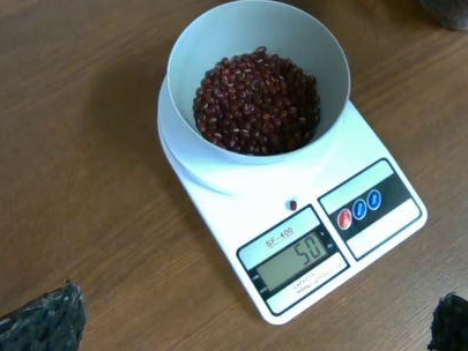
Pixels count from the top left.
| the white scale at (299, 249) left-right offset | Right 1 in. |
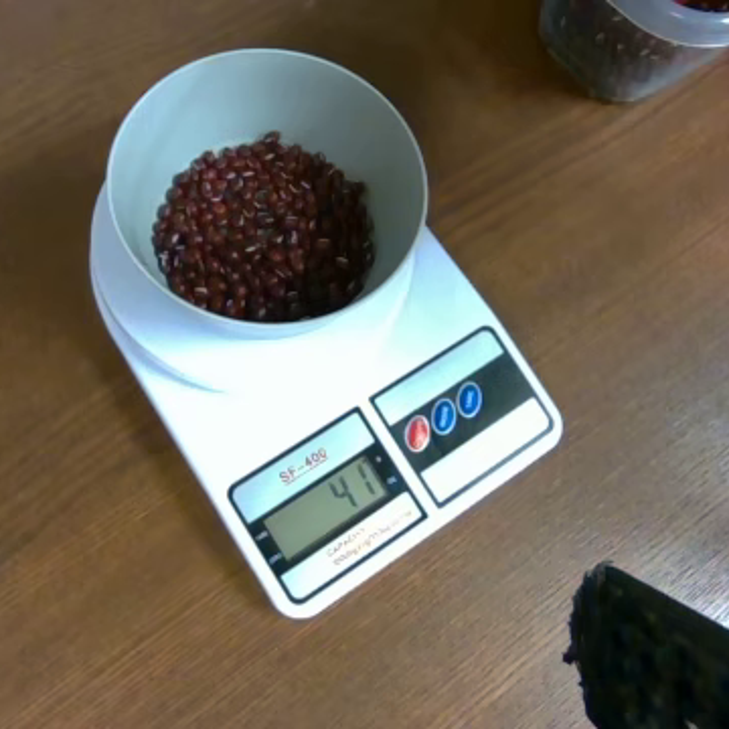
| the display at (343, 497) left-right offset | Right 1 in. |
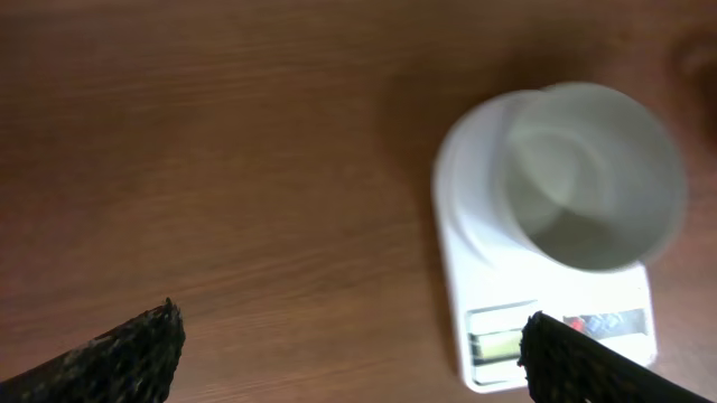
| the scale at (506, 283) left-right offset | Right 4 in. |
